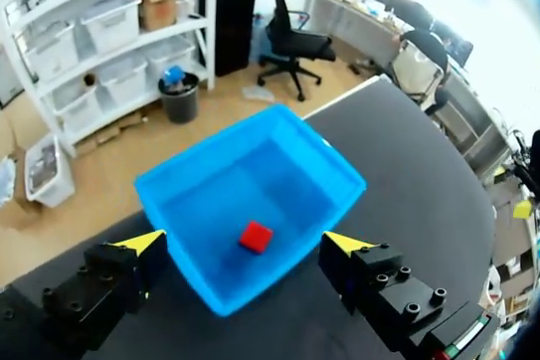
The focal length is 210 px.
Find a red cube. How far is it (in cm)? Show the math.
Location: (255, 236)
Opposite edges: (249, 250), (263, 224)
Apparent size = sqrt((263 - 249)^2 + (250 - 224)^2) = 30 px
True size ≈ 3.4 cm
Distance = focal length * true size / apparent size = 210 * 3.4 / 30 = 23.8 cm
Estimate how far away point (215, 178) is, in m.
0.294
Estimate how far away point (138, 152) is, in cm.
115.4
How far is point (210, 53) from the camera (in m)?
1.258
